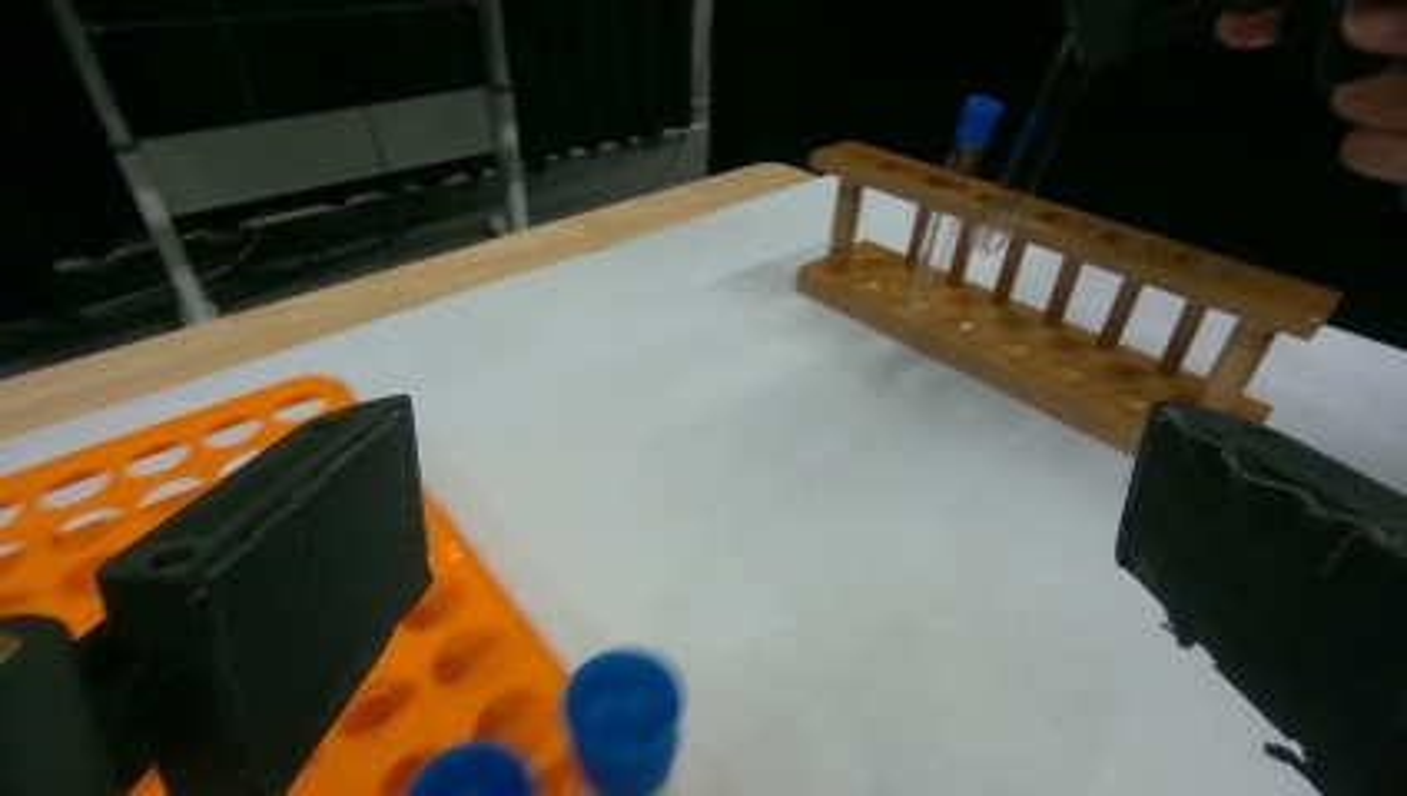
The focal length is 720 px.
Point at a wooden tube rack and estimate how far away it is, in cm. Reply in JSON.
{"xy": [1063, 366], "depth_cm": 36.0}
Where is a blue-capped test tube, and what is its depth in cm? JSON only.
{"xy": [980, 124], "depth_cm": 33.6}
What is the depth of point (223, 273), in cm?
172.4
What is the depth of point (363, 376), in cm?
35.9
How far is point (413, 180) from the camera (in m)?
2.124
